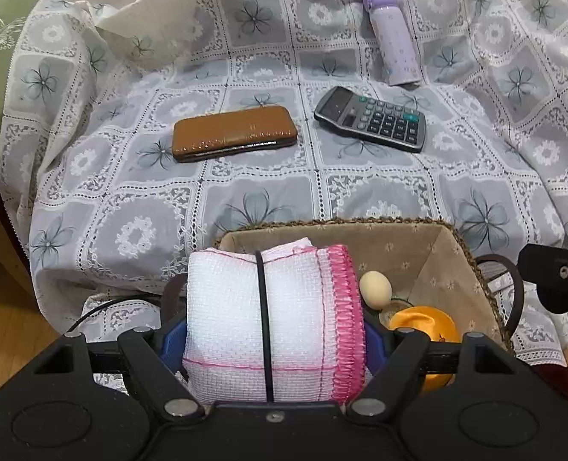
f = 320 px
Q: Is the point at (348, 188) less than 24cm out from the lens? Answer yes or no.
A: No.
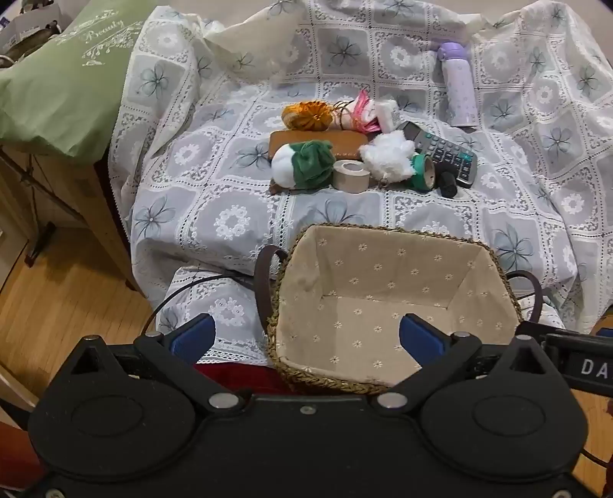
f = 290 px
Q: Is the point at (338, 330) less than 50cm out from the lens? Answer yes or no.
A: Yes.
